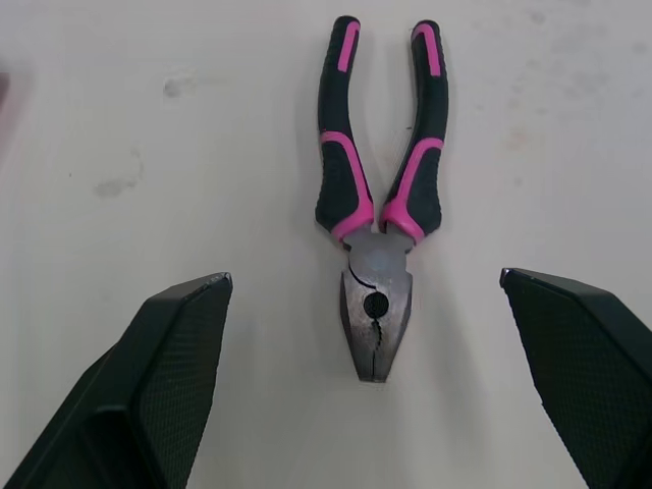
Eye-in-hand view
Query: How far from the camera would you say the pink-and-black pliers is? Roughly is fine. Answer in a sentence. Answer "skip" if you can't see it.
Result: I'd say 6 inches.
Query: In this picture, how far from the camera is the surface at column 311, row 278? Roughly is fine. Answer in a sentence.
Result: It's about 7 inches away.
